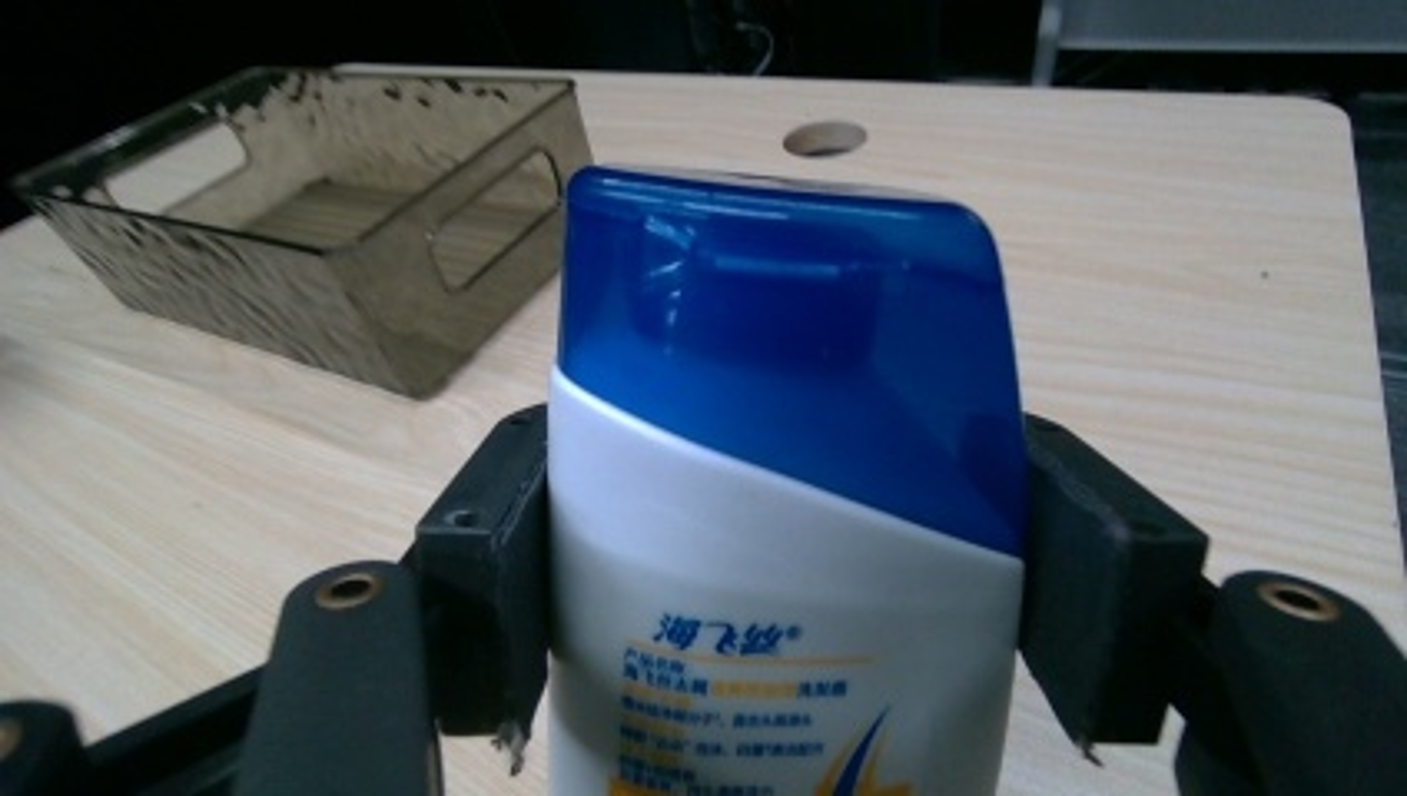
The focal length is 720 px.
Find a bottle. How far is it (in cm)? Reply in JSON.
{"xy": [788, 452], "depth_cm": 6.9}
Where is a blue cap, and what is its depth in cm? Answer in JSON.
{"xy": [788, 323], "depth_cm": 6.7}
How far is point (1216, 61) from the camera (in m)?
1.606
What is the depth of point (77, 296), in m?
0.440
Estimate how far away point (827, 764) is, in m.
0.073
